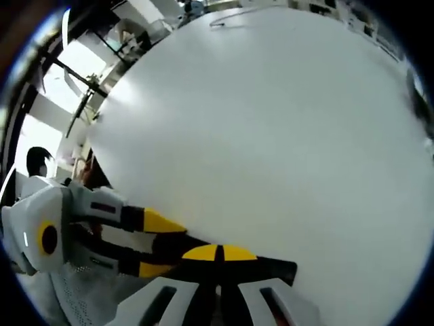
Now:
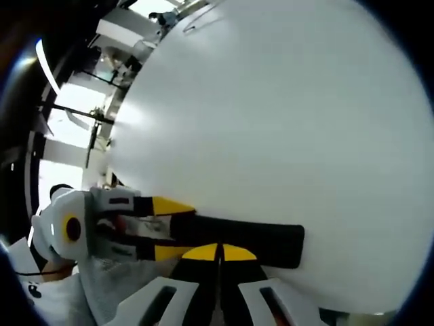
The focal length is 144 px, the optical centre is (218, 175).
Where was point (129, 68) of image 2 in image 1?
[138, 44]
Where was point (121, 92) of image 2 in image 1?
[122, 65]
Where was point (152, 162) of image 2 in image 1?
[139, 154]
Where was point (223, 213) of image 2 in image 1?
[215, 236]
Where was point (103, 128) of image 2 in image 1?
[94, 98]
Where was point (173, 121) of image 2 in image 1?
[175, 116]
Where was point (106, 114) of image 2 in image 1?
[100, 84]
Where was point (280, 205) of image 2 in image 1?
[278, 240]
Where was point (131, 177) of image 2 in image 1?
[112, 164]
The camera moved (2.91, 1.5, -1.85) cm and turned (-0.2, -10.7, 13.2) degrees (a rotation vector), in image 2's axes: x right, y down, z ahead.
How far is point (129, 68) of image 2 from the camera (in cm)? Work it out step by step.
Match in image 1: (138, 44)
Lens distortion: too large to triangulate
Depth ~ 145.2 cm
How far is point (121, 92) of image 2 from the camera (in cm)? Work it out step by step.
Match in image 1: (122, 65)
Lens distortion: too large to triangulate
Depth ~ 145.3 cm
